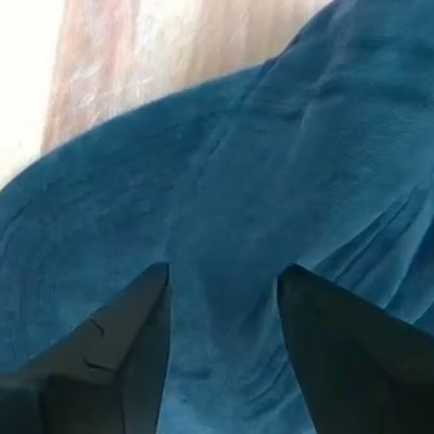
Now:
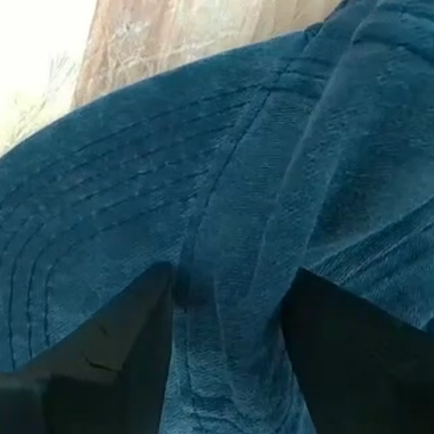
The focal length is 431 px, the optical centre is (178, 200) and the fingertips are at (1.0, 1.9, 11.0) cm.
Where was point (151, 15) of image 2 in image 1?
[102, 59]
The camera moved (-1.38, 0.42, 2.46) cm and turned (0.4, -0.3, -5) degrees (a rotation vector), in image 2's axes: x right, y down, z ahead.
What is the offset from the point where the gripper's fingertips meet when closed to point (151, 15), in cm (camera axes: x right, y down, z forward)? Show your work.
Match in image 1: (102, 59)
Lens distortion: small
Corrected for the turn = (102, 59) rotated by (-0.4, 0.3, 5) degrees = (117, 56)
Parallax in y = 56 - 15 = 41 px
Pixels from centre = 56 - 200 = -144 px
Depth = (focal length * move down - pixels from centre * move ahead) / parallax = (431 * 0.42 - (-144) * 2.46) / 41 = (181.02 - (-354.24)) / 41 = 535.26 / 41 = 13.1 cm
Right of the camera = (x - centre x) * depth / focal length = (151 - 178) * 13.1 / 431 = -0.8 cm
Down from the camera = (y - centre y) * depth / focal length = (15 - 200) * 13.1 / 431 = -5.6 cm
Offset = (right, down, depth) - fingertips = (-0.8, -5.6, 13.1) - (1.0, 1.9, 11.0) = (-1.8, -7.5, 2.1) cm
Would the fingertips close on that exact spot? no
